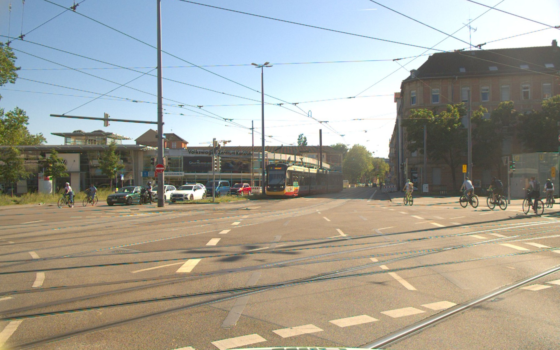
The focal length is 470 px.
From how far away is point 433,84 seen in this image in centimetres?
6638

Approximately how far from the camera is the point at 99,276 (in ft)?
25.1

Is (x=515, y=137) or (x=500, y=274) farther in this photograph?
(x=515, y=137)

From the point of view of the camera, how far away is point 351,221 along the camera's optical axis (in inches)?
680

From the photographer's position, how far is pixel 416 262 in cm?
870

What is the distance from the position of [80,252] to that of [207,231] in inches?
190

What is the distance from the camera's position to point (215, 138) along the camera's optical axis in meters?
36.7

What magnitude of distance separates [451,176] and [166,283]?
6300 cm

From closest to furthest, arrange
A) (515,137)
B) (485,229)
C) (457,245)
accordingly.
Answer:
(457,245)
(485,229)
(515,137)

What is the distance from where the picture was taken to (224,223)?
17627 millimetres

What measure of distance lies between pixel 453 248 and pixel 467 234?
2.79 m

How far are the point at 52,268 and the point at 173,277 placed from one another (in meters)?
2.41

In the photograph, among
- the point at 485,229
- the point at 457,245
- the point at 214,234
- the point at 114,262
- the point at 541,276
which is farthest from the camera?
the point at 485,229

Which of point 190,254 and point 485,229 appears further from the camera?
point 485,229

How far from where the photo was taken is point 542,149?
185 feet

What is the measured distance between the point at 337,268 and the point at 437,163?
202ft

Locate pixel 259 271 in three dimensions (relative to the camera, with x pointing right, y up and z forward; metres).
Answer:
(-0.43, -1.60, 7.98)

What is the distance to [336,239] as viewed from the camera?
12461 mm

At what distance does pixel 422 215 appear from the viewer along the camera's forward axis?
64.8ft

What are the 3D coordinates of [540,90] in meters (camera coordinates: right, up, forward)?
(34.63, 10.56, 63.62)

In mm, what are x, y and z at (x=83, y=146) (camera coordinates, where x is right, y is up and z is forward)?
(-31625, 3770, 73922)

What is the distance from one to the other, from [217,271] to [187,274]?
0.57 m

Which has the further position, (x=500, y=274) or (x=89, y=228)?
(x=89, y=228)
